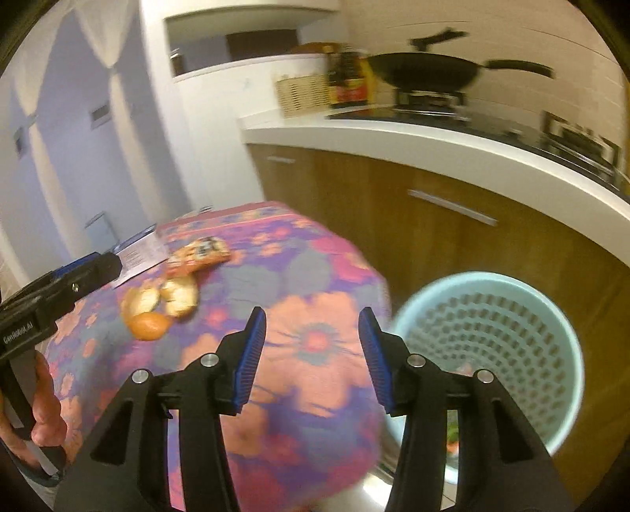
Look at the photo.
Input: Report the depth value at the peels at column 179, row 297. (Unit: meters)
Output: 0.248 m
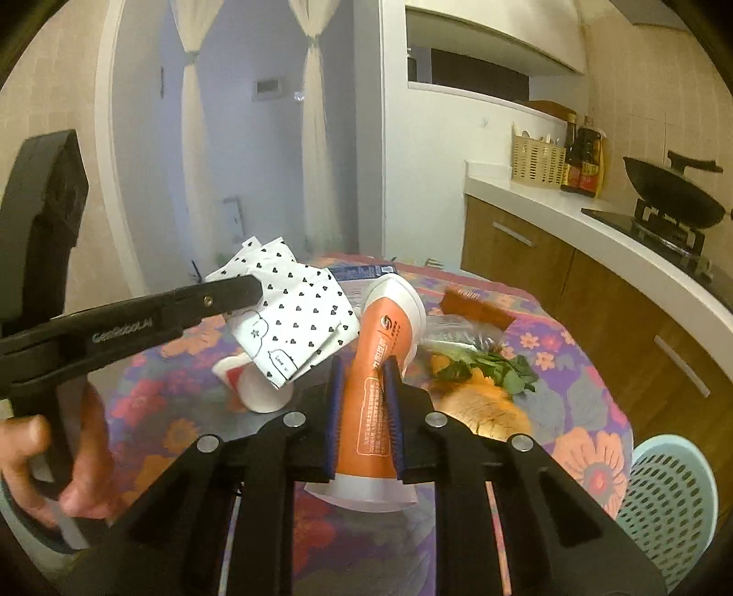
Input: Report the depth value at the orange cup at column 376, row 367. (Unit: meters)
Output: 0.116 m
